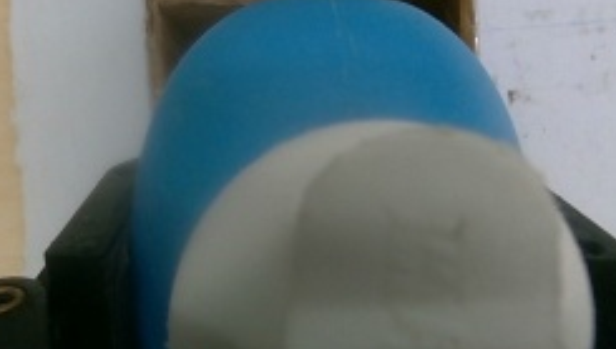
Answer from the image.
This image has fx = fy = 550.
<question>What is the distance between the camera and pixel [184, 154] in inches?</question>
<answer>approximately 3.0 inches</answer>
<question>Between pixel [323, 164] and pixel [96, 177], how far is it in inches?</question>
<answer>approximately 11.9 inches</answer>
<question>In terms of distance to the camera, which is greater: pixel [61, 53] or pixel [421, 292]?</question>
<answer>pixel [61, 53]</answer>
